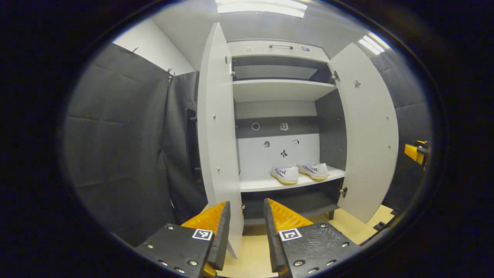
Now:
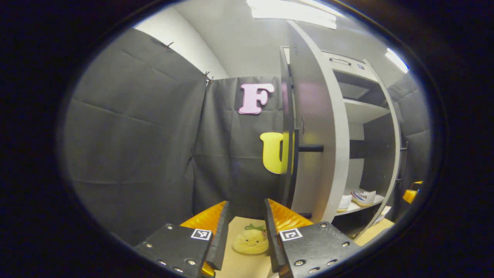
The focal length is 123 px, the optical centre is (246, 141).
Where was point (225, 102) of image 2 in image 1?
[186, 95]
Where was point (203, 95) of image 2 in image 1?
[166, 91]
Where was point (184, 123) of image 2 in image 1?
[150, 119]
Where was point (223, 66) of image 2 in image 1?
[188, 61]
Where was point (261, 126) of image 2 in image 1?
hidden
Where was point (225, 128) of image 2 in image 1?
[187, 119]
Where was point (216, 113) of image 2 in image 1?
[178, 106]
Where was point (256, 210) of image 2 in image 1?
hidden
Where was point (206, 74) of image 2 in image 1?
[168, 71]
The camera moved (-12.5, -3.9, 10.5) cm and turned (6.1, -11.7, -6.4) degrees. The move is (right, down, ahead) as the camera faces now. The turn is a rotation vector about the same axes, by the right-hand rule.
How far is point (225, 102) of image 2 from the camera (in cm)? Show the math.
Match in image 1: (186, 95)
Lens distortion: too large to triangulate
Estimated depth ≈ 106.0 cm
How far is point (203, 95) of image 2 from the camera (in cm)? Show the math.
Match in image 1: (166, 91)
Lens distortion: too large to triangulate
Estimated depth ≈ 107.1 cm
